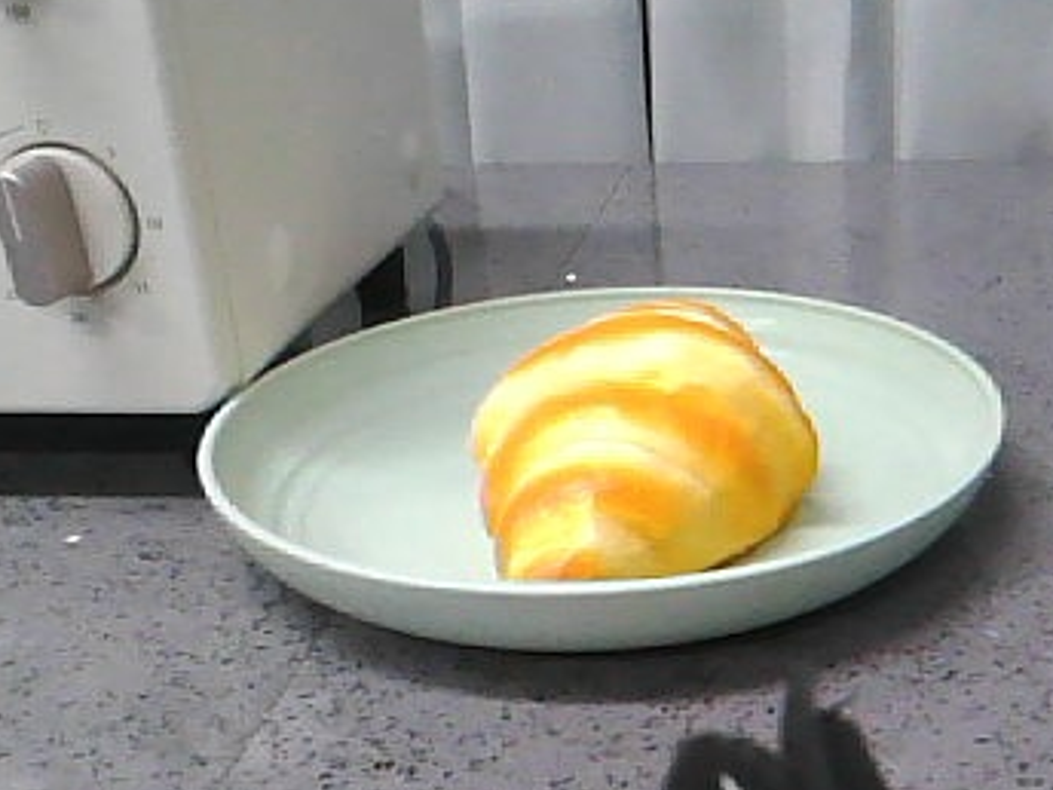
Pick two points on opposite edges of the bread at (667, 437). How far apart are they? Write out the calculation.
Physical size ≈ 7.5 cm
Edge pixels: (482, 490), (797, 400)
Apparent size = √((797 − 482)² + (490 − 400)²) = 328 px
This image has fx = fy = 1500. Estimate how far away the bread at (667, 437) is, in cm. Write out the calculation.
Distance from the camera = focal length × physical size / apparent size = 1500 × 7.5 / 328 = 34.3 cm
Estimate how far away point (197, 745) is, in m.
0.296
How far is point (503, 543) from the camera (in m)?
0.320
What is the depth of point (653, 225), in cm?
65.0
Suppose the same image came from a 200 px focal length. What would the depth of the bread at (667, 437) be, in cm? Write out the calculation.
Distance from the camera = focal length × physical size / apparent size = 200 × 7.5 / 328 = 4.6 cm
